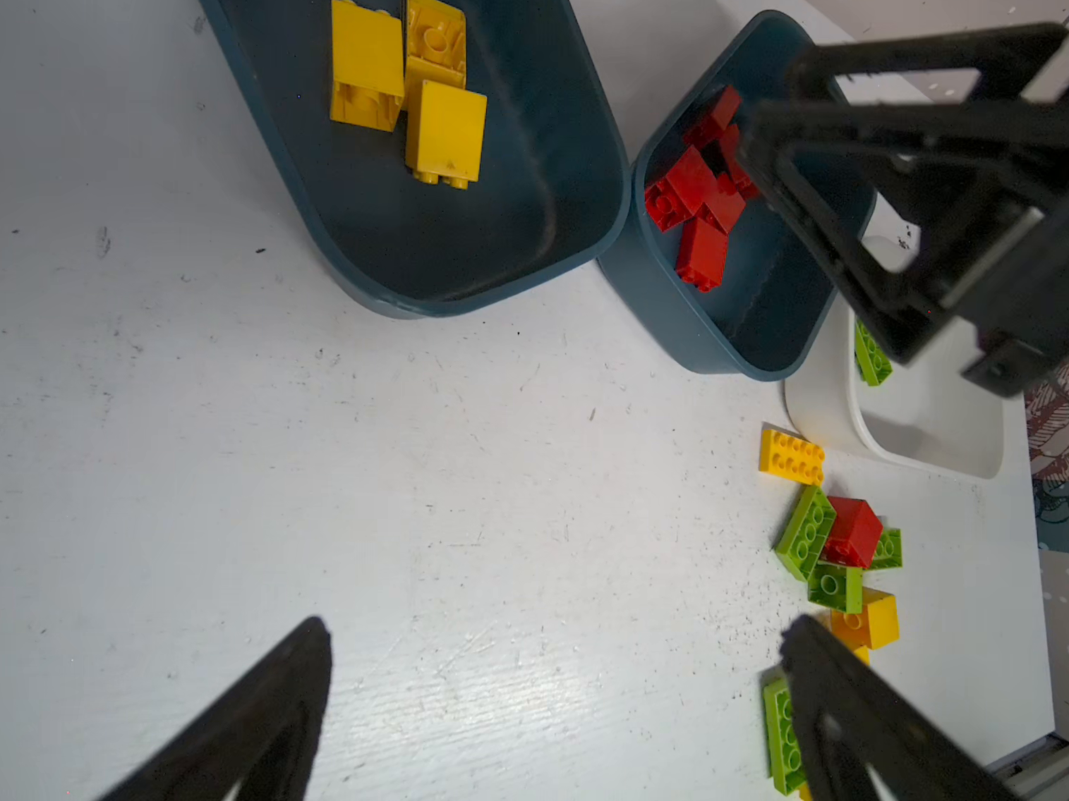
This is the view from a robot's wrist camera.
### If you stretched a string from the yellow lego at pixel (367, 32) straight to the white container at pixel (927, 420), how long would it be? No need to be exact. Spell it out.
five hundred seventy-six millimetres

### What's the yellow lego at pixel (367, 32)'s width? No need to be exact. Spell it out.
thirty-two millimetres

### Distance from camera: which is greater, the green lego at pixel (814, 514) or the white container at pixel (927, 420)?
the white container

